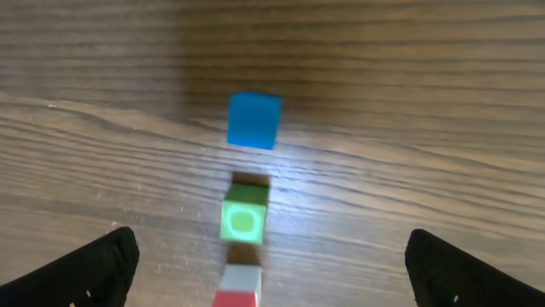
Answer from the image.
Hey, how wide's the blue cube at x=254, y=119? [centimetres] 3 cm.
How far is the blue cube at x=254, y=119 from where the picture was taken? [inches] 6 in.
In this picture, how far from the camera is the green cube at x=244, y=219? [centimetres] 16 cm.
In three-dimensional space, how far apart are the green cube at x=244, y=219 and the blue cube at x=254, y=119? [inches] 2 in.
